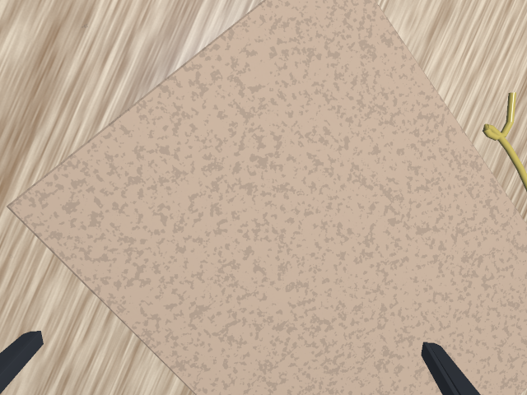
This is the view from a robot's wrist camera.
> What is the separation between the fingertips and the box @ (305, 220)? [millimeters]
58 mm
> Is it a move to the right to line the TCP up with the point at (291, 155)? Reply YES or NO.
YES
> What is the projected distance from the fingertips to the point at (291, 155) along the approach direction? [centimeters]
5 cm
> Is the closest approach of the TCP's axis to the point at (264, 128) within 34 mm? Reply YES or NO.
NO
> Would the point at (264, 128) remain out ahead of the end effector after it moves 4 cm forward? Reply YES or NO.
YES
